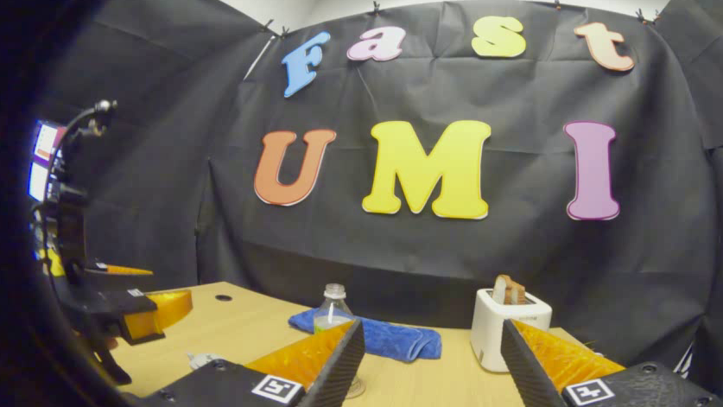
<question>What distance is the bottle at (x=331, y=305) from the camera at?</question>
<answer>0.355 meters</answer>
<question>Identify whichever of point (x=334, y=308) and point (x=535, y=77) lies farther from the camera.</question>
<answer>point (x=535, y=77)</answer>
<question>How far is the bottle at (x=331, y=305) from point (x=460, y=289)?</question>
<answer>0.359 meters</answer>
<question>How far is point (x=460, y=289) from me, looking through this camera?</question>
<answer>0.585 meters</answer>
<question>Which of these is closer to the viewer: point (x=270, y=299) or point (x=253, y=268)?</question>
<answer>point (x=270, y=299)</answer>
